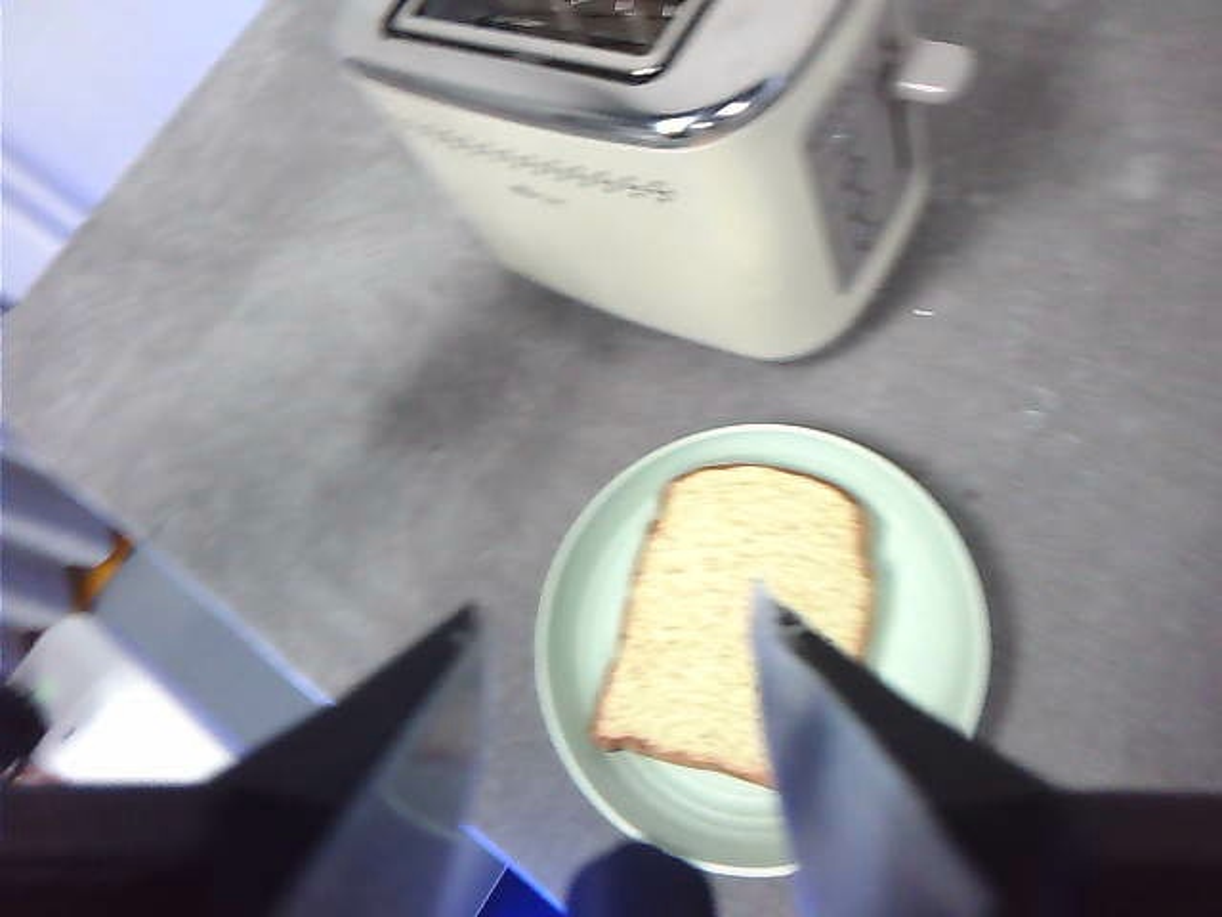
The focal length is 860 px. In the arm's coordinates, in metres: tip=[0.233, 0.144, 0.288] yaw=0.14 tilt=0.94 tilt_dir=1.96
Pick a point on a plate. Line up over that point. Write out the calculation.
Plate: pixel (711, 820)
Where the gripper would land: (838, 859)
Error right in the picture ≈ -0.050 m
Error up in the picture ≈ 0.014 m
Picture right, in the arm's axes = (cos(yaw), sin(yaw)) = (cos(0.14), sin(0.14)) = (0.990, 0.140)
Picture up, in the arm's axes = (-sin(yaw), cos(yaw)) = (-0.140, 0.990)
Move = error right × picture right + error up × picture up = -0.050 × (0.990, 0.140) + 0.014 × (-0.140, 0.990) = (-0.051, 0.007) m
Target = tip + move = (0.233, 0.144) + (-0.051, 0.007) = (0.182, 0.151) m
Length of the move = √((-0.051)² + 0.007²) = 0.051 m
Lined up already (within 0.02 m)? 0.051 ≥ 0.02, so no
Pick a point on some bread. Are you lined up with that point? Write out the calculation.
Bread: pixel (732, 526)
Where the gripper would land: (838, 859)
Error right in the picture ≈ -0.031 m
Error up in the picture ≈ 0.141 m
Picture right, in the arm's axes = (cos(yaw), sin(yaw)) = (cos(0.14), sin(0.14)) = (0.990, 0.140)
Picture up, in the arm's axes = (-sin(yaw), cos(yaw)) = (-0.140, 0.990)
Move = error right × picture right + error up × picture up = -0.031 × (0.990, 0.140) + 0.141 × (-0.140, 0.990) = (-0.050, 0.135) m
Target = tip + move = (0.233, 0.144) + (-0.050, 0.135) = (0.183, 0.279) m
Length of the move = √((-0.050)² + 0.135²) = 0.144 m
Lined up (within 0.02 m)? 0.144 ≥ 0.02, so no
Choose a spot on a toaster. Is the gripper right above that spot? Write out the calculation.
Toaster: pixel (697, 167)
Where the gripper would land: (838, 859)
Error right in the picture ≈ -0.009 m
Error up in the picture ≈ 0.219 m
Picture right, in the arm's axes = (cos(yaw), sin(yaw)) = (cos(0.14), sin(0.14)) = (0.990, 0.140)
Picture up, in the arm's axes = (-sin(yaw), cos(yaw)) = (-0.140, 0.990)
Move = error right × picture right + error up × picture up = -0.009 × (0.990, 0.140) + 0.219 × (-0.140, 0.990) = (-0.040, 0.216) m
Target = tip + move = (0.233, 0.144) + (-0.040, 0.216) = (0.193, 0.360) m
Length of the move = √((-0.040)² + 0.216²) = 0.220 m
Lined up (within 0.02 m)? 0.220 ≥ 0.02, so no
